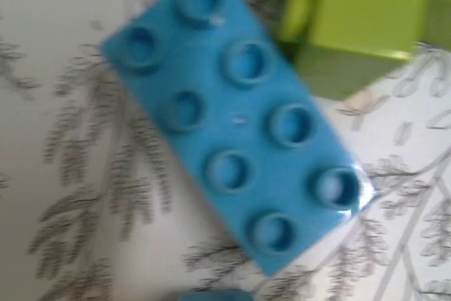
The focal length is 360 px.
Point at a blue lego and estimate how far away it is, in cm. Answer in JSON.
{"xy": [198, 61], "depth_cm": 7.7}
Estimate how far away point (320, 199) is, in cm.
7.5
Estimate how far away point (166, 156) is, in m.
0.097
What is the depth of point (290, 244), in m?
0.077
